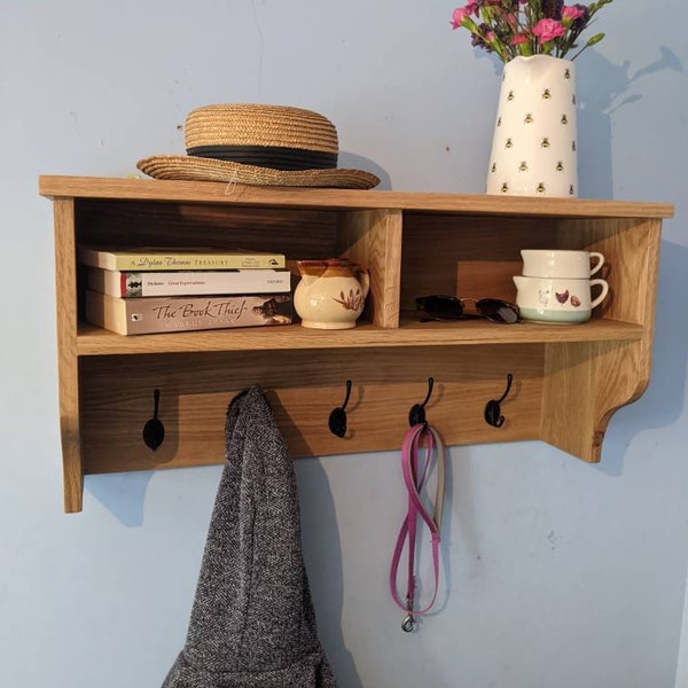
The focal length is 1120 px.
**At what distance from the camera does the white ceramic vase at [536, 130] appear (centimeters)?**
144.7 cm.

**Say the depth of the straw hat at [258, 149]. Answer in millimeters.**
1294 mm.

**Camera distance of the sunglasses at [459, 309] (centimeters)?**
147.6 cm.

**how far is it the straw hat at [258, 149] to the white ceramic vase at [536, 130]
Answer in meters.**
0.381 m.

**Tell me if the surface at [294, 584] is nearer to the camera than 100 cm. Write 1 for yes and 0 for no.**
0

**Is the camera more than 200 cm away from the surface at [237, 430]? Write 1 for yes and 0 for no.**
0

